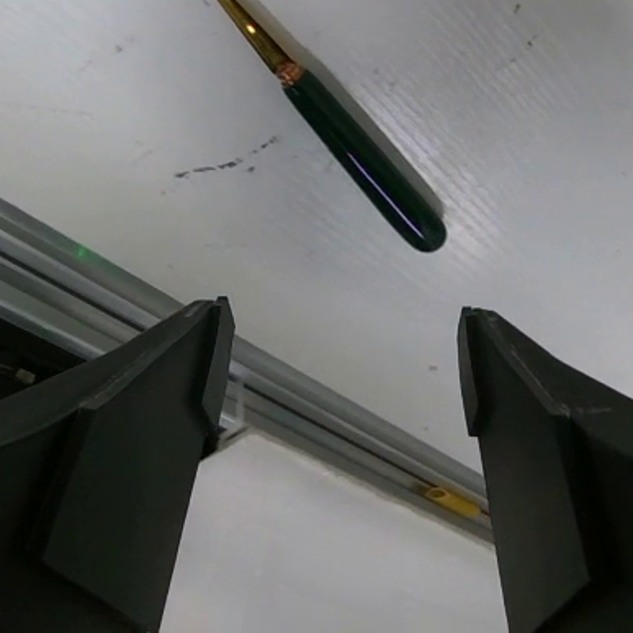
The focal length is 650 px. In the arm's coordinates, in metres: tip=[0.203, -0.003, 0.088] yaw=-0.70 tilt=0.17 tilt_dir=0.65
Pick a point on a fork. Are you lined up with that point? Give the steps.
Fork: pixel (285, 67)
Spot straight below the gripper: (340, 145)
Gap right in the picture: about -0.015 m
Gap up in the picture: about 0.028 m
Picture right, in the arm's axes = (cos(yaw), sin(yaw)) = (cos(-0.70), sin(-0.70)) = (0.765, -0.644)
Picture up, in the arm's axes = (-sin(yaw), cos(yaw)) = (0.644, 0.765)
Move = gap right * picture right + gap up * picture up = -0.015 * (0.765, -0.644) + 0.028 * (0.644, 0.765) = (0.007, 0.031) m
New position = tip + move = (0.203, -0.003) + (0.007, 0.031) = (0.210, 0.028) m
Length of the move = sqrt(0.007^2 + 0.031^2) = 0.032 m
Lined up (within 0.02 m)? 0.032 >= 0.02, so no
